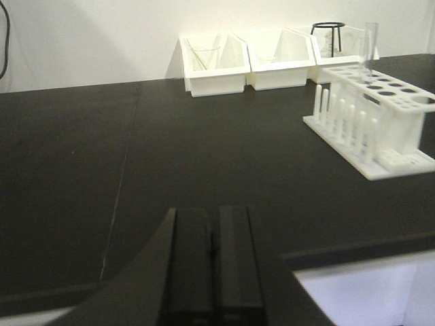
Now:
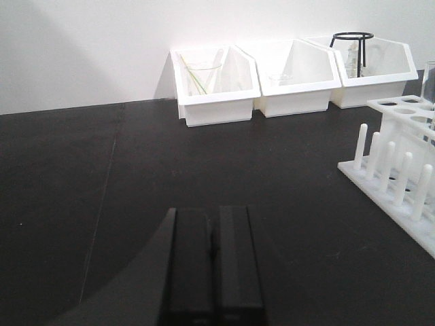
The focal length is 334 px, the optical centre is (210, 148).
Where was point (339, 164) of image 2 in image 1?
[304, 117]
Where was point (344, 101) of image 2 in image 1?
[319, 78]
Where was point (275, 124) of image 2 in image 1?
[262, 95]
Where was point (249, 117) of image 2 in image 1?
[242, 90]
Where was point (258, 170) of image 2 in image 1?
[244, 123]
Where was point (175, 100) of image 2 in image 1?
[183, 78]
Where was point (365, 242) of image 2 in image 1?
[310, 159]
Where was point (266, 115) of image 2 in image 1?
[256, 89]
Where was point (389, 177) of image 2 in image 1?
[336, 122]
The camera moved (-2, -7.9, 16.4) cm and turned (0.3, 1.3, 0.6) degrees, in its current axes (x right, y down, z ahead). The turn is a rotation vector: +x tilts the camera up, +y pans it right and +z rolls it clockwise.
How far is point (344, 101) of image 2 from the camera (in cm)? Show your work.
Match in image 1: (319, 78)
Lens distortion: small
Corrected for the turn = (319, 78) rotated by (-0.3, -1.3, -0.6) degrees = (310, 79)
Shift in x = 310 - 344 = -34 px
Pixels from centre = 310 - 210 = 100 px
Depth = (focal length * move right - pixels from centre * move ahead) / shift = (334 * (-2) - 100 * 16.4) / (-34) = (-668 - 1640) / (-34) = -2308 / (-34) = 67.9 cm
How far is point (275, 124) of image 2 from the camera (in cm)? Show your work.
Match in image 1: (262, 95)
Lens distortion: small
Corrected for the turn = (262, 95) rotated by (-0.3, -1.3, -0.6) degrees = (254, 96)
Shift in y = 96 - 124 = -28 px
Pixels from centre = 96 - 148 = -52 px
Depth = (focal length * move down - pixels from centre * move ahead) / shift = (334 * (-7.9) - (-52) * 16.4) / (-28) = (-2638.6 - (-852.8)) / (-28) = -1785.8 / (-28) = 63.8 cm
